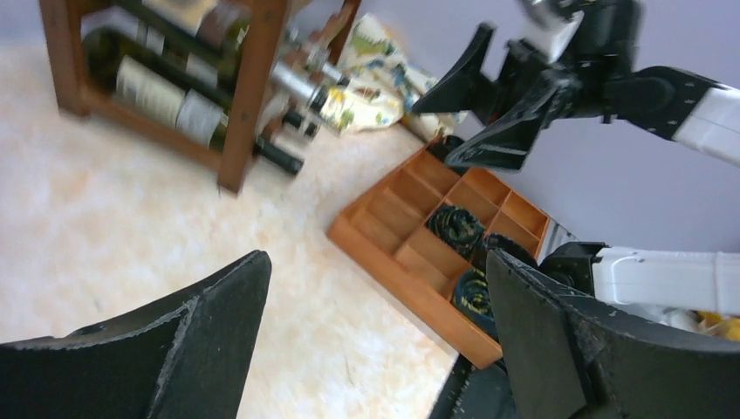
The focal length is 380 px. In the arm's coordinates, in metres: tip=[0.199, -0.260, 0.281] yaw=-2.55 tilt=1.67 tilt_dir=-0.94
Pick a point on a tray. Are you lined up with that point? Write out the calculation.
Tray: pixel (422, 287)
Going straight down, the gripper lands: below the picture
Error right in the picture ≈ 0.156 m
Error up in the picture ≈ 0.168 m
Picture right, in the arm's axes = (cos(yaw), sin(yaw)) = (cos(-2.55), sin(-2.55)) = (-0.830, -0.558)
Picture up, in the arm's axes = (-sin(yaw), cos(yaw)) = (0.558, -0.830)
Move = error right × picture right + error up × picture up = 0.156 × (-0.830, -0.558) + 0.168 × (0.558, -0.830) = (-0.036, -0.226) m
Goal = tip + move = (0.199, -0.260) + (-0.036, -0.226) = (0.163, -0.486) m
Distance to move = √((-0.036)² + (-0.226)²) = 0.229 m
Lined up (within 0.02 m)? 0.229 ≥ 0.02, so no
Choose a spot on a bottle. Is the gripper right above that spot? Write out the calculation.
Bottle: pixel (147, 82)
Going straight down, the gripper lands: below the picture
Error right in the picture ≈ -0.219 m
Error up in the picture ≈ 0.334 m
Picture right, in the arm's axes = (cos(yaw), sin(yaw)) = (cos(-2.55), sin(-2.55)) = (-0.830, -0.558)
Picture up, in the arm's axes = (-sin(yaw), cos(yaw)) = (0.558, -0.830)
Move = error right × picture right + error up × picture up = -0.219 × (-0.830, -0.558) + 0.334 × (0.558, -0.830) = (0.368, -0.155) m
Goal = tip + move = (0.199, -0.260) + (0.368, -0.155) = (0.567, -0.415) m
Distance to move = √(0.368² + (-0.155)²) = 0.399 m
Lined up (within 0.02 m)? 0.399 ≥ 0.02, so no
